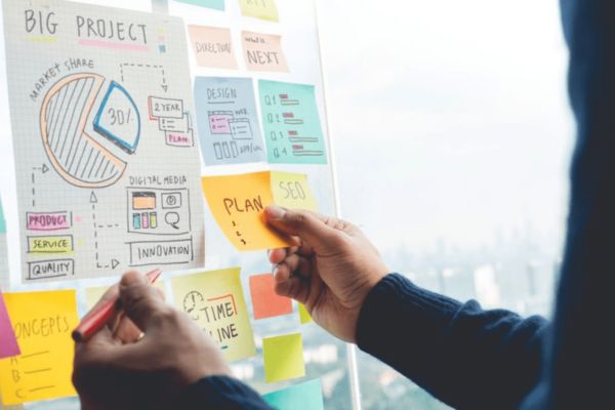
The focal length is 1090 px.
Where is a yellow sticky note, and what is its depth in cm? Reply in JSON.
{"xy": [217, 309], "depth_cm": 97.9}
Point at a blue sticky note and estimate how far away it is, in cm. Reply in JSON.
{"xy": [228, 121], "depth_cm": 99.5}
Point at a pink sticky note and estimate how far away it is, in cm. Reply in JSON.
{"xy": [263, 52], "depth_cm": 104.5}
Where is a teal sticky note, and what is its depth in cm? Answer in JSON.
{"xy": [291, 123], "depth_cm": 105.2}
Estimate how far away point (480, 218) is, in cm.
120.4
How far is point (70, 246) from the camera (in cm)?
88.1
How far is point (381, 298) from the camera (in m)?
0.879
